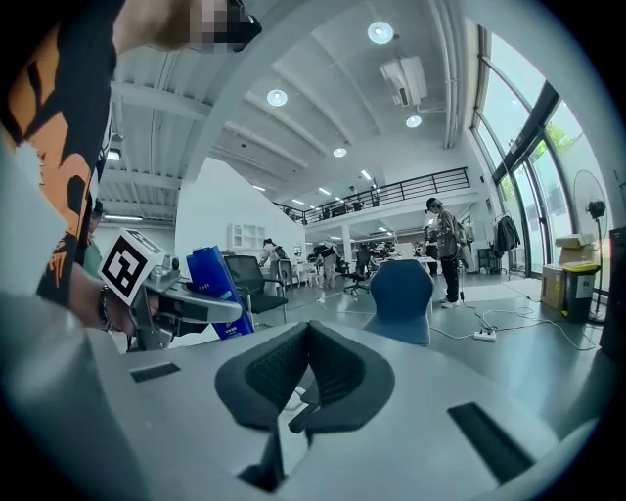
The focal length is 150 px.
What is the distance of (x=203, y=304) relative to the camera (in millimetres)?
147

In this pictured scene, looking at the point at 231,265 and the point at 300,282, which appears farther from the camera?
the point at 300,282

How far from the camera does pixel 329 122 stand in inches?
193.38

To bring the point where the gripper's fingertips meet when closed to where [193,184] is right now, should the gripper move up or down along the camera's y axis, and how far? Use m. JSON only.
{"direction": "up", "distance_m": 1.335}

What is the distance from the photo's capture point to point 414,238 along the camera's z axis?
6172mm

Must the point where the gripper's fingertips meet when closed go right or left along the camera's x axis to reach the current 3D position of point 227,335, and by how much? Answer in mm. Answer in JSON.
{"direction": "left", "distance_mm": 116}

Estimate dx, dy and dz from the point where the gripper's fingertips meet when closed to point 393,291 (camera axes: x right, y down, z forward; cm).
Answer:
(60.6, 26.6, 88.2)

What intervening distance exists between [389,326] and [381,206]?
561.5 centimetres

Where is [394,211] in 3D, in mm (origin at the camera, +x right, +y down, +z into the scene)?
(3206, -1409, 5259)

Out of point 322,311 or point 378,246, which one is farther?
point 378,246

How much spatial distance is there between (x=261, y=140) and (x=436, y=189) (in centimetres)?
718.9

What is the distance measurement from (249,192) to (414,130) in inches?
261.58

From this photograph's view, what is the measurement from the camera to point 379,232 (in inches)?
278.99

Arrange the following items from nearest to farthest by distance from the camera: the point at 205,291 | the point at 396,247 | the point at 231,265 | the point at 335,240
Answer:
the point at 205,291 → the point at 231,265 → the point at 396,247 → the point at 335,240

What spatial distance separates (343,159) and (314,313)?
7.042m

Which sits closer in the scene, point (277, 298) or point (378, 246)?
point (277, 298)

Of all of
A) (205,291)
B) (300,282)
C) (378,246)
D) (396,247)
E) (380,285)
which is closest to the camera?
(205,291)

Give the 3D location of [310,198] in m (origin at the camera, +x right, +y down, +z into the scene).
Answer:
(-0.105, -2.741, 7.899)

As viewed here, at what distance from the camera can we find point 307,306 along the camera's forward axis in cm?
268.1

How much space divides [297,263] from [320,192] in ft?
15.224

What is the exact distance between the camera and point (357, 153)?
19.955 ft

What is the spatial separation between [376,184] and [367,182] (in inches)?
39.12

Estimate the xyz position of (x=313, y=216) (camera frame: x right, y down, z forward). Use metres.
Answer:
(0.051, -1.565, 7.313)

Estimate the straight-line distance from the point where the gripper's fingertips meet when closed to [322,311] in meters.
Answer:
2.486

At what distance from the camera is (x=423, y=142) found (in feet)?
13.934

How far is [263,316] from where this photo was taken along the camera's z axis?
2222 mm

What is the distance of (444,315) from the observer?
1528mm
